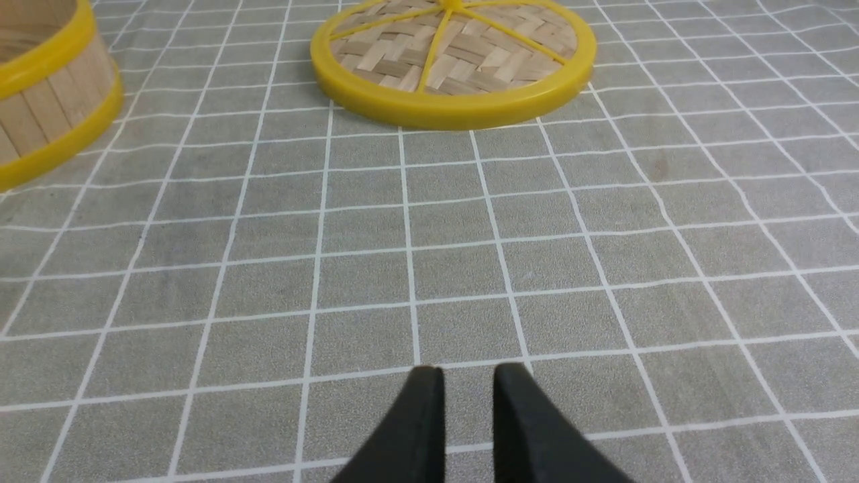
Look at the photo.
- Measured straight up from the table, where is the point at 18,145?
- 2.2 cm
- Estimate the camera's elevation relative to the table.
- 22.0 cm
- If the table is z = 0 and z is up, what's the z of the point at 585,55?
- 1.7 cm
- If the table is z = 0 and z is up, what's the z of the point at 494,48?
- 2.7 cm
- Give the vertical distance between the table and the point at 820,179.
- 0.0 cm
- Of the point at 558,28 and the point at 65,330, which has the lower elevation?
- the point at 65,330
